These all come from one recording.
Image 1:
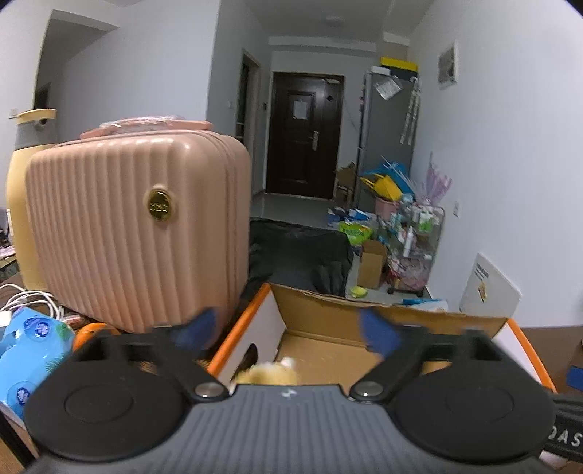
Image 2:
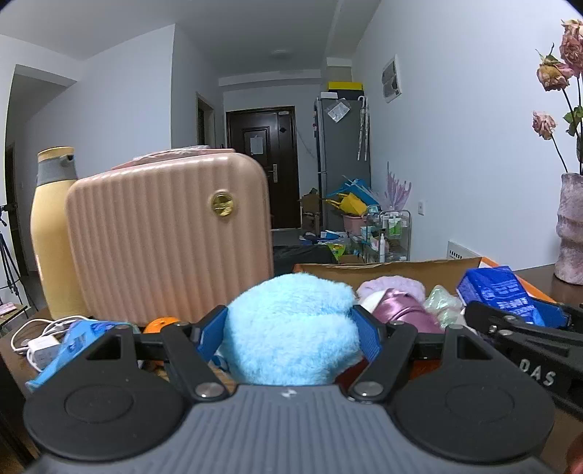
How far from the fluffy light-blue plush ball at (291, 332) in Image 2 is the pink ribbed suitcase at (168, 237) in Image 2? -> 0.24 metres
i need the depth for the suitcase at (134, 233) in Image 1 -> 0.22 metres
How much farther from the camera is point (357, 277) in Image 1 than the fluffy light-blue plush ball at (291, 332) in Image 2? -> 1.80 metres
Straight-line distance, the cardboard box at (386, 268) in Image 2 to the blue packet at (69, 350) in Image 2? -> 0.43 metres
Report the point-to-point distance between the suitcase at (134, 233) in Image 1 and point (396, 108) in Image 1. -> 2.73 metres
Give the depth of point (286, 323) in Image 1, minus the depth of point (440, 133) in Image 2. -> -0.95 metres
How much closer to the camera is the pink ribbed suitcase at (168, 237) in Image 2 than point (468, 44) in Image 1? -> 0.76 metres
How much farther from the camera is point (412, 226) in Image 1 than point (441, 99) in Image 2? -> 0.50 metres
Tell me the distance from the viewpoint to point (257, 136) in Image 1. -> 3.73 metres
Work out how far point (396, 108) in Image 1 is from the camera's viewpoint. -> 2.29 metres
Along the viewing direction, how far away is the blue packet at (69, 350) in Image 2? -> 0.20 metres
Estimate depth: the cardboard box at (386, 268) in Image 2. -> 0.40 metres
